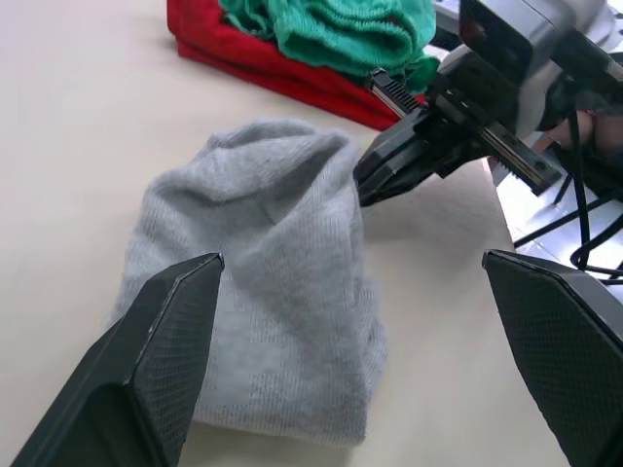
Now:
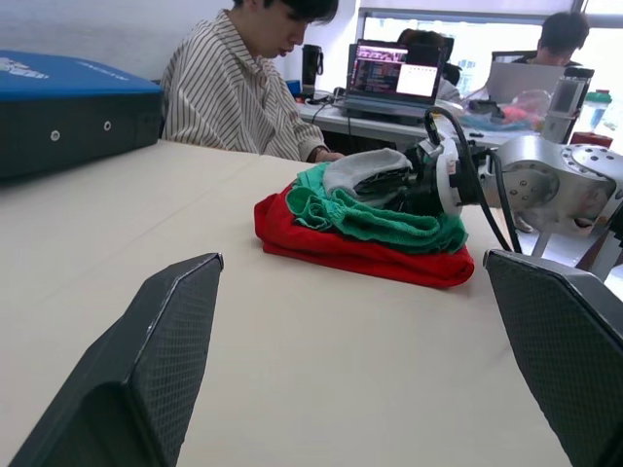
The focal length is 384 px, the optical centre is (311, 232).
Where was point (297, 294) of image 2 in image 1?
[219, 112]
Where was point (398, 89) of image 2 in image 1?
out of view
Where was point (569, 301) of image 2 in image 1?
on the gripper
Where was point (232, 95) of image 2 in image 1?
out of view
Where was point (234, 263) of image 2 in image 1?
[135, 62]
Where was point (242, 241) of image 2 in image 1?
[151, 39]
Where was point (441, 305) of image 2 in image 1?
hidden
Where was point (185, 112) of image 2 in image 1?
out of view
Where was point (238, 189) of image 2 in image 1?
out of view
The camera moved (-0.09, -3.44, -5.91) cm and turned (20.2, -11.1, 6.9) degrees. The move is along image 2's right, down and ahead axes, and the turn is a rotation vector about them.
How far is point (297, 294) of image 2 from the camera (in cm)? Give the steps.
Match in image 1: (219, 112)
Lens distortion: small
With the camera's turn undone = (219, 112) rotated by (-20.2, 11.1, -6.9) degrees = (293, 259)
Shift in y = 259 - 294 = -35 px
Pixels from centre = 259 - 232 = 27 px
Depth = (focal length · move down - pixels from centre · move ahead) / shift = (384 · (-3.44) - 27 · (-5.91)) / (-35) = (-1320.96 - (-159.57)) / (-35) = -1161.39 / (-35) = 33.2 cm
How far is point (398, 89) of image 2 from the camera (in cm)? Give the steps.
Match in image 1: out of view, so can't triangulate
Depth ≈ 138.2 cm
